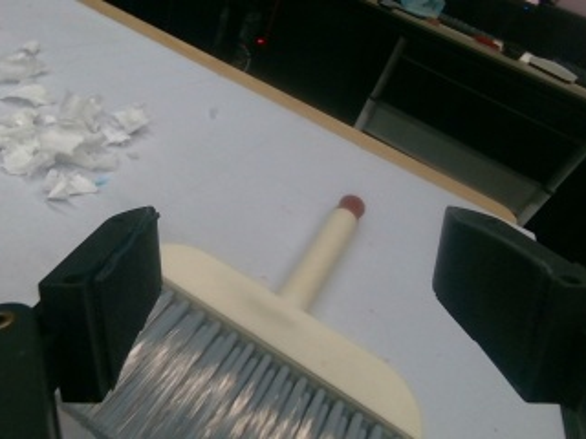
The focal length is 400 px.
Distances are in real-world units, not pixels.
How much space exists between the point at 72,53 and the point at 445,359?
442 mm

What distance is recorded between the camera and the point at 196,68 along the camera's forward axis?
0.482 metres

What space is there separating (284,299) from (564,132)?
1.591 metres

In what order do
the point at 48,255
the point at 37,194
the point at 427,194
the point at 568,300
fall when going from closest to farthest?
the point at 568,300
the point at 48,255
the point at 37,194
the point at 427,194

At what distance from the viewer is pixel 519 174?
5.186 feet

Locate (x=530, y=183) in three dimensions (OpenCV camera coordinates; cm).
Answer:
(90.3, -13.6, 157.6)

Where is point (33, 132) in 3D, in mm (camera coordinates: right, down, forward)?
(-190, -64, 279)

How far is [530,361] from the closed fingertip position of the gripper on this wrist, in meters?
0.060

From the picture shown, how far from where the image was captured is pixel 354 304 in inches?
10.34

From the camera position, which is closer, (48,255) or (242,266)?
(48,255)

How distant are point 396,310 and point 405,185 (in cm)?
18.8

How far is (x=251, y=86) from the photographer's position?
549mm

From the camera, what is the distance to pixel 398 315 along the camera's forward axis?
270mm

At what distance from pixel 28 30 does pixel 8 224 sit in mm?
310

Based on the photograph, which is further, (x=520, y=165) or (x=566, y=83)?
(x=520, y=165)

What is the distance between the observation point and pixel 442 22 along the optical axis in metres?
1.251

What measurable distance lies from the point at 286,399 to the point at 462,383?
0.119 m

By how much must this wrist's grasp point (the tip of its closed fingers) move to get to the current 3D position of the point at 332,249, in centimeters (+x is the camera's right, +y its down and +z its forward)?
(2.7, 1.6, 18.0)

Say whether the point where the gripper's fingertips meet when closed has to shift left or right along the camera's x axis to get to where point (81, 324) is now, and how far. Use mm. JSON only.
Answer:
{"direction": "left", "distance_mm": 36}

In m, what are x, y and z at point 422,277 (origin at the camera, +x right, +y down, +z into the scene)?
(0.099, 0.045, 0.313)

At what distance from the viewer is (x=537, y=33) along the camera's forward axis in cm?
139.7

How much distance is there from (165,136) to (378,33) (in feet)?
4.933

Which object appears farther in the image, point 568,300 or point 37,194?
point 37,194

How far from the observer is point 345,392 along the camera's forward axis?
0.195m

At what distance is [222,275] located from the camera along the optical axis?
22.1cm

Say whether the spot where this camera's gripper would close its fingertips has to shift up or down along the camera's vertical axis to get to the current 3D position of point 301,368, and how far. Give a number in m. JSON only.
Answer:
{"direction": "down", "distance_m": 0.067}

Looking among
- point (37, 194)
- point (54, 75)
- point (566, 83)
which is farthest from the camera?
point (566, 83)
